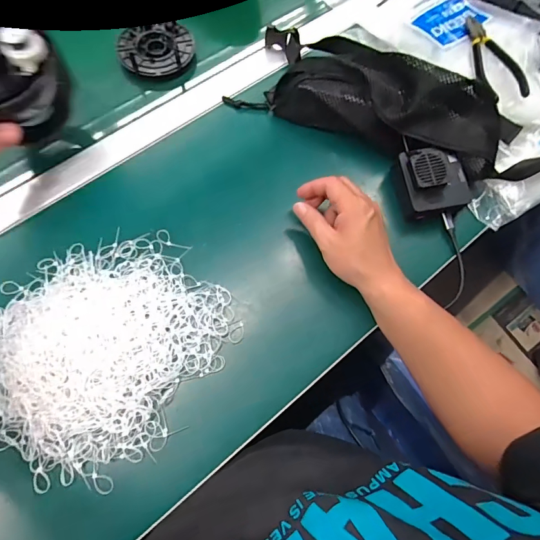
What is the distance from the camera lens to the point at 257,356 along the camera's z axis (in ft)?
1.385

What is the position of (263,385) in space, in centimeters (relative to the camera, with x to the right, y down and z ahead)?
(-0.7, 12.0, 41.3)

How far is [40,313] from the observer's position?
0.376 m

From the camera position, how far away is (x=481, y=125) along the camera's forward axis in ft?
1.590

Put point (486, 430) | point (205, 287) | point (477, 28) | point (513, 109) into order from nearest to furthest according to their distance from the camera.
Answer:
point (486, 430)
point (205, 287)
point (513, 109)
point (477, 28)

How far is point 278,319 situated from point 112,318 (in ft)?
0.559

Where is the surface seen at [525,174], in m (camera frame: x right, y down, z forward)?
(0.304, -0.114, 0.472)

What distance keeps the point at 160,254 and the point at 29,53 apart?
0.230 m

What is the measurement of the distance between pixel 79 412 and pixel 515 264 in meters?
0.825

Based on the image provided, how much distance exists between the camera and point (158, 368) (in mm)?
395

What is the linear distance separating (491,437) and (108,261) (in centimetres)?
42.2

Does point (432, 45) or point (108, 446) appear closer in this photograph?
point (108, 446)

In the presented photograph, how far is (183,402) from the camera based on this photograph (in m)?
0.399

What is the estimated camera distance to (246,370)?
41.7 cm

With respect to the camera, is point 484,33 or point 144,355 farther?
point 484,33

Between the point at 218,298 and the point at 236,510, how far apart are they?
0.662 ft

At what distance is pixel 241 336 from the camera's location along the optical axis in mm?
426

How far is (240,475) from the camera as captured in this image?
0.338 metres

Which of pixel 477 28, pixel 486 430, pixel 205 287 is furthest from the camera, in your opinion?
pixel 477 28

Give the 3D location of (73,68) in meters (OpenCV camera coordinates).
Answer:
(-0.254, -0.260, 0.513)

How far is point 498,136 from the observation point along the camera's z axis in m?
0.481

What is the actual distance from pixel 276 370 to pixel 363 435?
8.91 inches

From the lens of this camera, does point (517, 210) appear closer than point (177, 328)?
No
